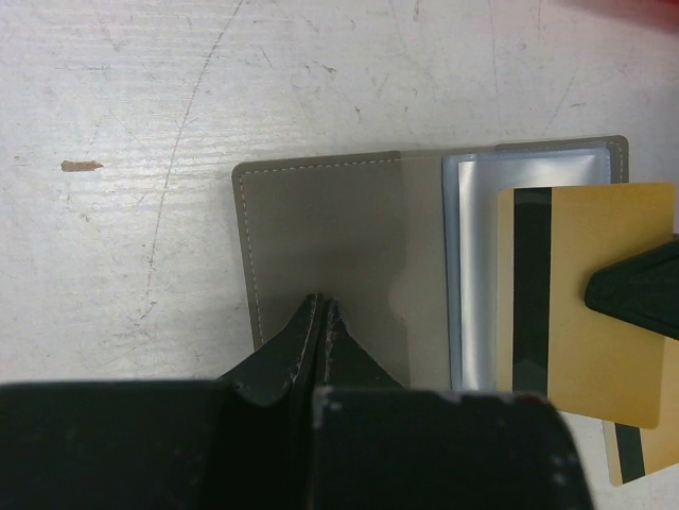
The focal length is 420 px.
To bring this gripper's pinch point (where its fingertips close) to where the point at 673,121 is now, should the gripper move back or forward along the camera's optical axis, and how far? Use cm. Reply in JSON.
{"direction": "forward", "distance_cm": 2.5}

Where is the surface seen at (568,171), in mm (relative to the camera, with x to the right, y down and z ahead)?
(93, -35, 166)

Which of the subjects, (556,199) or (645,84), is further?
(645,84)

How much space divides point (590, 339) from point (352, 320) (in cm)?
8.5

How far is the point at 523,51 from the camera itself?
15.8cm

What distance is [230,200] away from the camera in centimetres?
14.7

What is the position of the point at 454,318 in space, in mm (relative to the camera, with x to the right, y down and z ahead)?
(47, 23, 166)

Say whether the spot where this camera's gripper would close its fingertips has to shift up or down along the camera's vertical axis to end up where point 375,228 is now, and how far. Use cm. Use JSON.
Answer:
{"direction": "up", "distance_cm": 2.9}

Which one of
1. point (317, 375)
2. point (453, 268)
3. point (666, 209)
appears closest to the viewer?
point (317, 375)

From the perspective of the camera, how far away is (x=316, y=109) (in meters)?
0.15

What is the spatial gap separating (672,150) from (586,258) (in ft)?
0.26

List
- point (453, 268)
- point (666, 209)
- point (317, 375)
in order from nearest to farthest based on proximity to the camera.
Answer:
1. point (317, 375)
2. point (666, 209)
3. point (453, 268)

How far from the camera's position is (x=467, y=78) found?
15.6 centimetres

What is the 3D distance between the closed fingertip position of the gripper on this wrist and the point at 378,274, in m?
0.03

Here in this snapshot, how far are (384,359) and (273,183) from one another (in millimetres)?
79

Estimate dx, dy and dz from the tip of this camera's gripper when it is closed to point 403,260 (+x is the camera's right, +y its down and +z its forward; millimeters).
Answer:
(30, -17, 10)

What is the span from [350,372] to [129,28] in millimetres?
130

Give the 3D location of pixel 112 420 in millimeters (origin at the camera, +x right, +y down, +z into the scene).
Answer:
(-17, 12, 31)

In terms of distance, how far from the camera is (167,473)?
0.096ft

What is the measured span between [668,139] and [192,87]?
0.19 meters

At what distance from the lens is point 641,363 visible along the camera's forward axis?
13.9 cm

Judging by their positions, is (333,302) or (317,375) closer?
(317,375)

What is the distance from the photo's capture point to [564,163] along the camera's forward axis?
16.6 centimetres

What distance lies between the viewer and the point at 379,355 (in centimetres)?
16.3

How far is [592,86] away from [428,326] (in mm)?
117

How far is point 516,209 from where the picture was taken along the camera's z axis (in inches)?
6.15

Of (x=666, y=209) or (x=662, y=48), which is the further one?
(x=662, y=48)
